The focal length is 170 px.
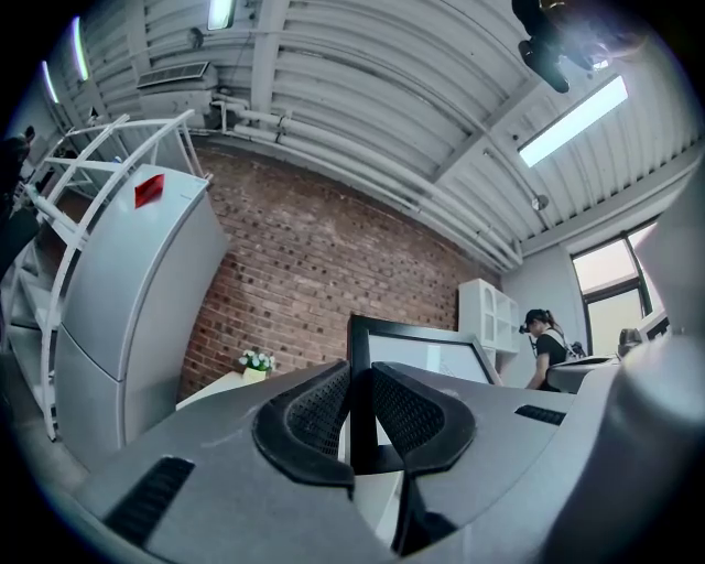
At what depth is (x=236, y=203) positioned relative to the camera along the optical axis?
107.3 centimetres

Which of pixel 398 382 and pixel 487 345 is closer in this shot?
pixel 398 382

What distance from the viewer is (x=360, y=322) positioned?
0.137 m

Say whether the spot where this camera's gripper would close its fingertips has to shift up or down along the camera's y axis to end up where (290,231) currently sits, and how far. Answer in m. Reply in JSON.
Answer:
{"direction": "up", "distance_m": 0.425}

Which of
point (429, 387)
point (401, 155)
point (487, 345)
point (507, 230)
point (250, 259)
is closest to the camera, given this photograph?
point (429, 387)

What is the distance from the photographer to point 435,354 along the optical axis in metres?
0.134

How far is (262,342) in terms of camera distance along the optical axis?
927 mm

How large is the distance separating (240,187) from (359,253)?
1151 millimetres

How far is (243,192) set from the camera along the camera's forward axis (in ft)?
3.660

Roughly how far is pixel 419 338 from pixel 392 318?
121.2cm

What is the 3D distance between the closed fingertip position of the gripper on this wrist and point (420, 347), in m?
0.055

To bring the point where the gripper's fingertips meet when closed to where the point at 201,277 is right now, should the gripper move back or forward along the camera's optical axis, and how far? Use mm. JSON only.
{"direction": "forward", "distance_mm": 596}

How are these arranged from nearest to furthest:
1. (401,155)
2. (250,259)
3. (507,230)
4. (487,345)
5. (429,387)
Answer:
(429,387), (250,259), (487,345), (401,155), (507,230)

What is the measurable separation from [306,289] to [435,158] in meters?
1.712

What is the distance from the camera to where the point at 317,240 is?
1.241 m

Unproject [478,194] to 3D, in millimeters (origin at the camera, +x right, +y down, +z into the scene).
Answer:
(1388, -984, 1511)

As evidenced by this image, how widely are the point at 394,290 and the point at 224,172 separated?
1.836 meters

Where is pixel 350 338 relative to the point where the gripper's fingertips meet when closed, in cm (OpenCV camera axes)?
(-1.2, -0.8, 1.8)

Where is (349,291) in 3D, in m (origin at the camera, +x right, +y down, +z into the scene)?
(-0.045, 0.075, 1.230)

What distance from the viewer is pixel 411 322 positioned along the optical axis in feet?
4.445

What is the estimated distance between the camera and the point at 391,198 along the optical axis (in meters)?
1.624

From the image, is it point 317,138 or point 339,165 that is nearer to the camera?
point 317,138

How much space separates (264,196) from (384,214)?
1.105 m

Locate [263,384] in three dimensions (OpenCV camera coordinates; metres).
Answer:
(-0.046, 0.052, 0.069)

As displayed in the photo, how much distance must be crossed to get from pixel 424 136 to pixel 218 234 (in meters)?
1.805

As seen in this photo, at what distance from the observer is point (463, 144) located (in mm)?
1098

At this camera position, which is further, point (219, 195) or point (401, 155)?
point (401, 155)
